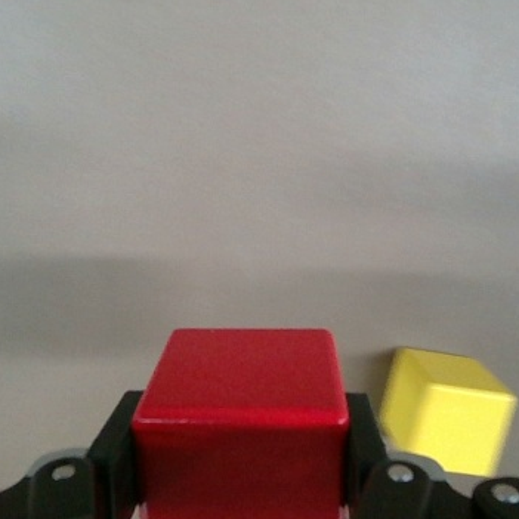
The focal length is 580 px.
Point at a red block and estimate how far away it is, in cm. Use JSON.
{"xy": [240, 422], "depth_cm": 13.1}
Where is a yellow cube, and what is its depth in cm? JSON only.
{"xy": [447, 411], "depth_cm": 30.0}
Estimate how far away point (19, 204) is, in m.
0.30
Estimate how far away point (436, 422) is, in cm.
30.0
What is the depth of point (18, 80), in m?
0.29
